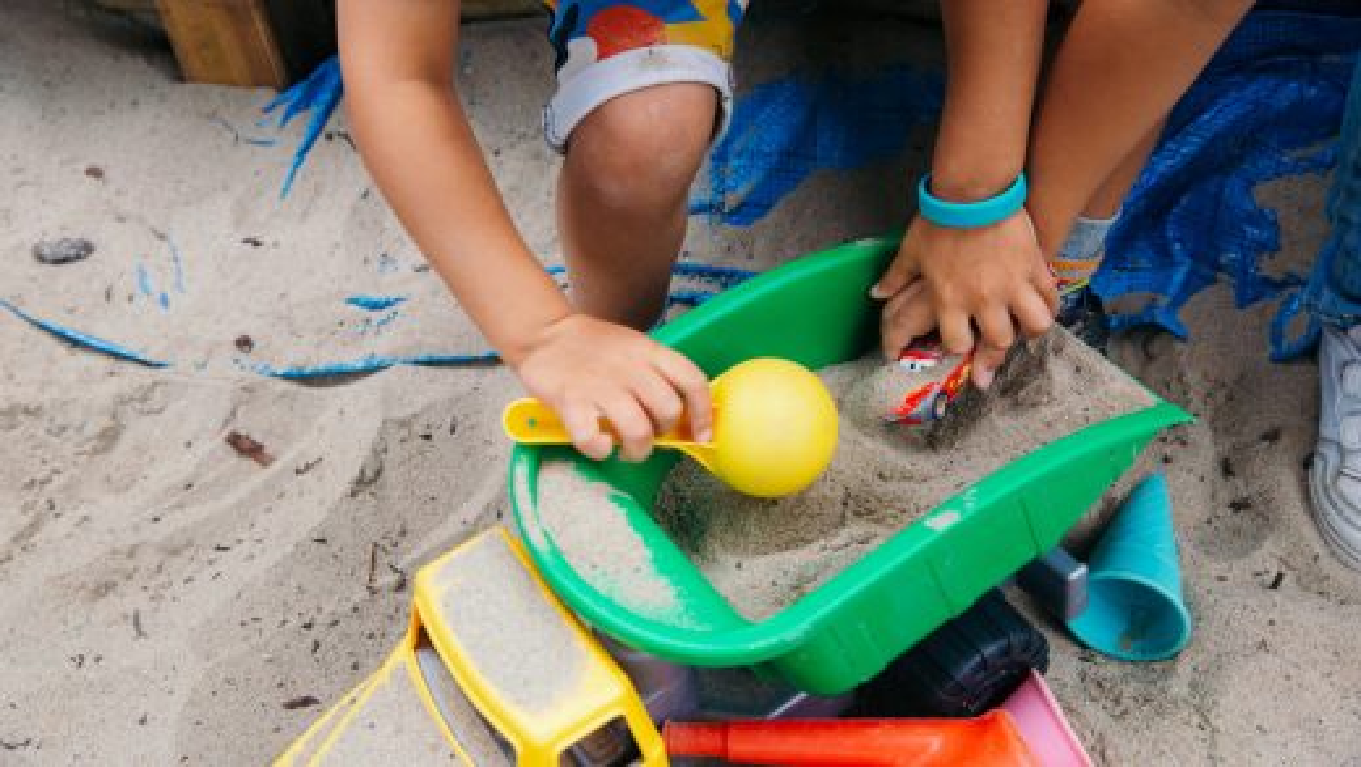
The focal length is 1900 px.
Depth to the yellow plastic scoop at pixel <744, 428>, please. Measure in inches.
About 35.6 in from the camera.

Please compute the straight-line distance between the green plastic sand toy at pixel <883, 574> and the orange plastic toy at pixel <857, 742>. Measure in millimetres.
Estimated: 98 mm.

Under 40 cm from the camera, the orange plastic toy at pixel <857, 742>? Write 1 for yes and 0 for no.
0

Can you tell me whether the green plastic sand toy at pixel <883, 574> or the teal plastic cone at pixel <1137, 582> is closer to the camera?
The green plastic sand toy sits closer.

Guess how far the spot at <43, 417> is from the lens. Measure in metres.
Maybe 1.185 m.

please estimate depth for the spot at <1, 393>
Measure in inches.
That's 47.6 in.

